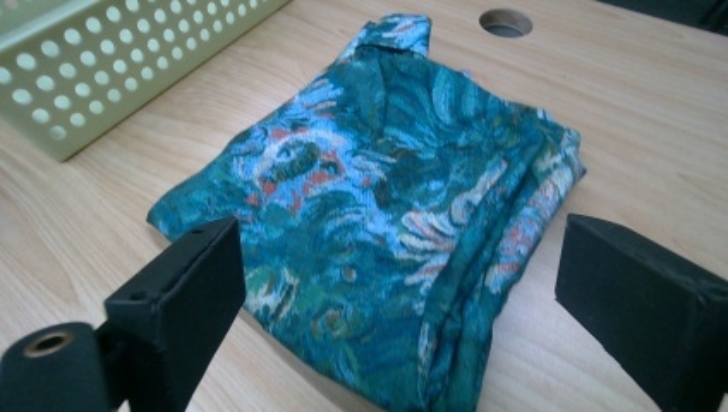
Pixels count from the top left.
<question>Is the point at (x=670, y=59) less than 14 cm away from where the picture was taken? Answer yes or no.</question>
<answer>No.</answer>
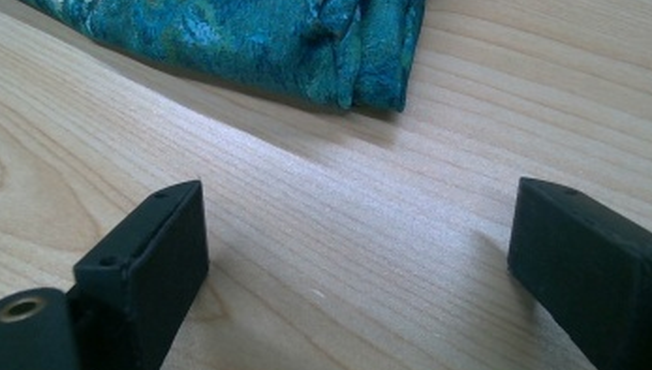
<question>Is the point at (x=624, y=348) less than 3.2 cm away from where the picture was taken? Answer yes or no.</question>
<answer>No.</answer>
